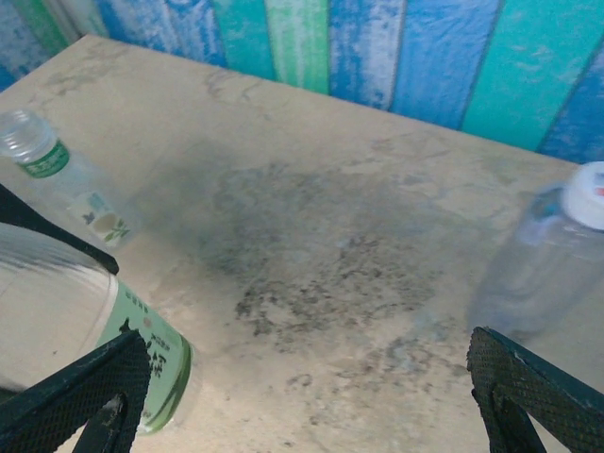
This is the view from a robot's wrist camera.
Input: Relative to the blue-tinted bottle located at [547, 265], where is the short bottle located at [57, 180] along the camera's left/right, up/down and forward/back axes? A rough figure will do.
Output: left by 14 inches; up by 2 inches; forward by 4 inches
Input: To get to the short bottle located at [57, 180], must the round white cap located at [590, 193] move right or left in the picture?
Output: left
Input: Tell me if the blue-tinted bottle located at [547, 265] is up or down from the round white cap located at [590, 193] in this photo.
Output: down
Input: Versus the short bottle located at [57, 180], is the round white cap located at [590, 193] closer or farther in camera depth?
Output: closer
